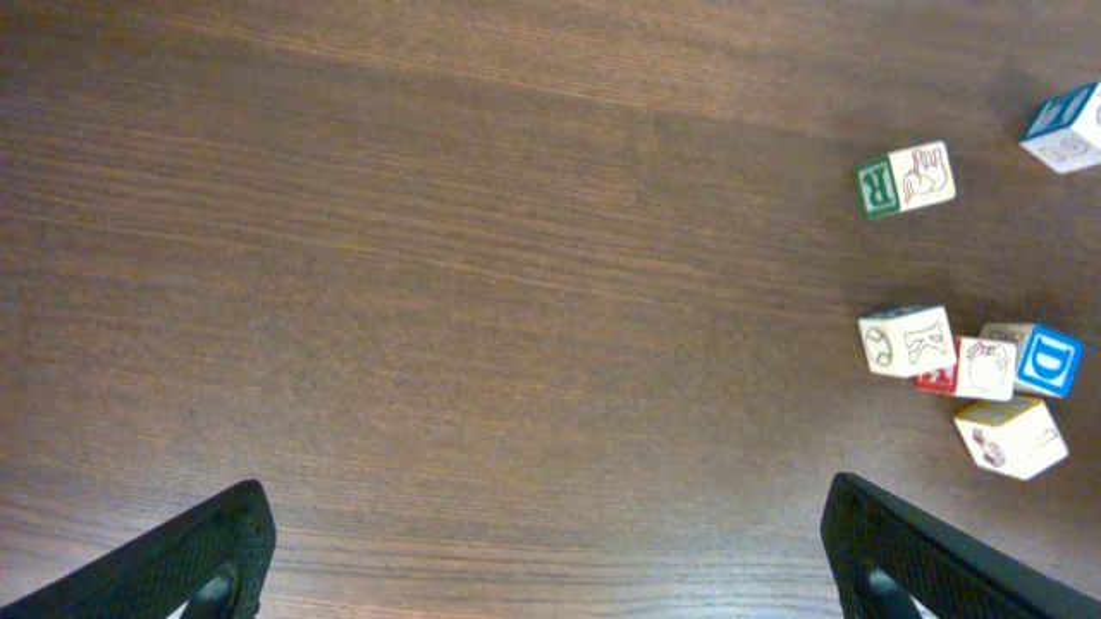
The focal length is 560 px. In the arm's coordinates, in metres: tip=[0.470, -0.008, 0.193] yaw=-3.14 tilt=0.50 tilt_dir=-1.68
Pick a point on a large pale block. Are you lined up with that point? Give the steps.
Large pale block: at (1010, 435)
Spot straight below the gripper: (525, 390)
Offset right in the image ~ 0.247 m
Offset up in the image ~ -0.019 m
Image right, in the arm's axes = (cos(yaw), sin(yaw)) = (cos(-3.14), sin(-3.14)) = (-1.000, -0.002)
Image up, in the arm's axes = (-sin(yaw), cos(yaw)) = (0.002, -1.000)
Move = offset right * image right + offset up * image up = 0.247 * (-1.000, -0.002) + (-0.019) * (0.002, -1.000) = (-0.247, 0.019) m
Target = tip + move = (0.470, -0.008) + (-0.247, 0.019) = (0.223, 0.011) m
Distance to move = sqrt((-0.247)**2 + 0.019**2) = 0.248 m
Lined up (within 0.02 m)? 0.248 >= 0.02, so no
